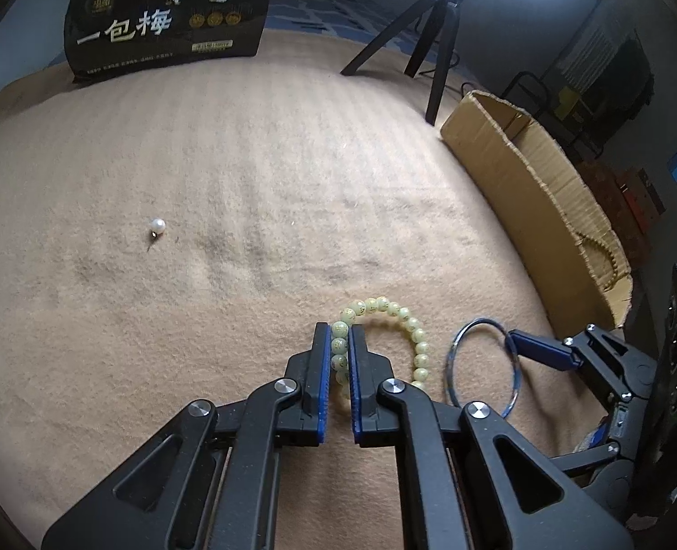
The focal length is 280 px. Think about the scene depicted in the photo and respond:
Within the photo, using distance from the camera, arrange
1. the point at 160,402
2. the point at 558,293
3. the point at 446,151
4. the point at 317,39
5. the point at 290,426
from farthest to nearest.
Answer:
the point at 317,39, the point at 446,151, the point at 558,293, the point at 160,402, the point at 290,426

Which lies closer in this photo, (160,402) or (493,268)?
(160,402)

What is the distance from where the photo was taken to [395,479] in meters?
0.111

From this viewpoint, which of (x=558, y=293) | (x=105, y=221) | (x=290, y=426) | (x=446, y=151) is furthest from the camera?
(x=446, y=151)

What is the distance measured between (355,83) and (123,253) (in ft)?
0.935

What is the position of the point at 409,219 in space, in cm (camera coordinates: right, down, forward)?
(4.9, -3.8, 18.5)

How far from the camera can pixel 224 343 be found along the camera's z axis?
11.8 centimetres

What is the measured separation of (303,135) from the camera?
0.626ft

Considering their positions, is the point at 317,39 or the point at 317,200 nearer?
the point at 317,200

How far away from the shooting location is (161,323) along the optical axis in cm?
11.1

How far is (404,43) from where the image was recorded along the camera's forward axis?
46.7 cm

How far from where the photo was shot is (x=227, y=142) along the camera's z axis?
0.167m

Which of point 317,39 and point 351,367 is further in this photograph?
point 317,39

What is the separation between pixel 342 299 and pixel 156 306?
0.096m

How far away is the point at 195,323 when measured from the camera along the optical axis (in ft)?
0.384

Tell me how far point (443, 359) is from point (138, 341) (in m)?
0.162

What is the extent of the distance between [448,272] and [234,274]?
5.22 inches

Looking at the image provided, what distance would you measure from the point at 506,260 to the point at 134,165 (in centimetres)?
29.2

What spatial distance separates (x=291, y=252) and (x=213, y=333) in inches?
2.34

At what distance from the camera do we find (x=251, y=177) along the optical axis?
0.161 meters

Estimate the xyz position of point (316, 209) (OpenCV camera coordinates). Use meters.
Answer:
(-0.014, -0.040, 0.164)

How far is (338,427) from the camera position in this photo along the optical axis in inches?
4.60

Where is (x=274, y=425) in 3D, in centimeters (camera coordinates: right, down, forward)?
(-1.7, 4.0, 6.4)
